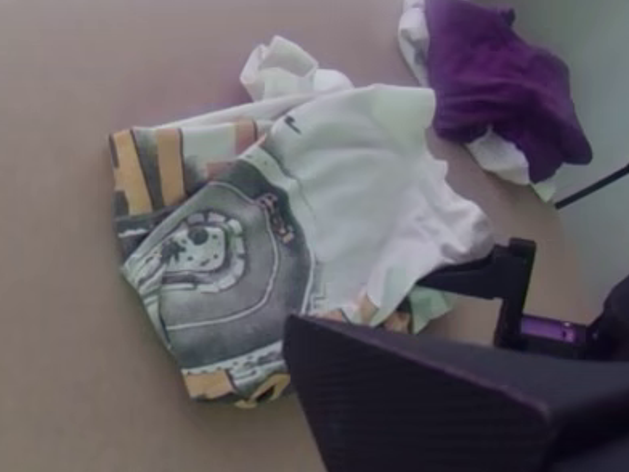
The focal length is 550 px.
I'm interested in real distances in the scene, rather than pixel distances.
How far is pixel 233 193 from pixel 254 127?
0.06 metres

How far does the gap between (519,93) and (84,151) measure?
51.7 centimetres

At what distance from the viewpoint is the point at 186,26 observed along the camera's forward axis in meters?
0.44

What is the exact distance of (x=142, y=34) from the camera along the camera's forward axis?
0.41 metres

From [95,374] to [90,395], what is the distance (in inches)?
0.52

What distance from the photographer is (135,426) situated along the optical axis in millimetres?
309

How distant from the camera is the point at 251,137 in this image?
37.9cm

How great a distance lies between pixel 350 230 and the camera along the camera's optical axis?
39.8cm

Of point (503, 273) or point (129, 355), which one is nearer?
point (129, 355)

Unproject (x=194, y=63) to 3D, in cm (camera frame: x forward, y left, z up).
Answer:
(43.4, 9.5, 14.2)

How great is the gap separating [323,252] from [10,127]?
22.6cm

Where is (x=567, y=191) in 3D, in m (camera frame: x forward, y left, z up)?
(1.365, -0.686, 0.096)

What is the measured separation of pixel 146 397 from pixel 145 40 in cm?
27.5

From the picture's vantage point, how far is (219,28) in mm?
468

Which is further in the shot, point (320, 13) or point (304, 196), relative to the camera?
point (320, 13)

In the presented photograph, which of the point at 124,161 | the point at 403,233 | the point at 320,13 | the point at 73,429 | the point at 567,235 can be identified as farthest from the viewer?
the point at 567,235

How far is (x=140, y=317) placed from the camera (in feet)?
1.09

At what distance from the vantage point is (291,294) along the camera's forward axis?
355 millimetres

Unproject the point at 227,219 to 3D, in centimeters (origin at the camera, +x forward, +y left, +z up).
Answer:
(35.2, 5.6, 1.1)

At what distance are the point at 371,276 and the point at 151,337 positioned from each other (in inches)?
6.31

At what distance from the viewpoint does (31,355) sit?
0.28 metres

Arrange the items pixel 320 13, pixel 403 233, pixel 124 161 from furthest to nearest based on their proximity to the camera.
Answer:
pixel 320 13 > pixel 403 233 > pixel 124 161

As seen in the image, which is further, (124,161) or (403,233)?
(403,233)
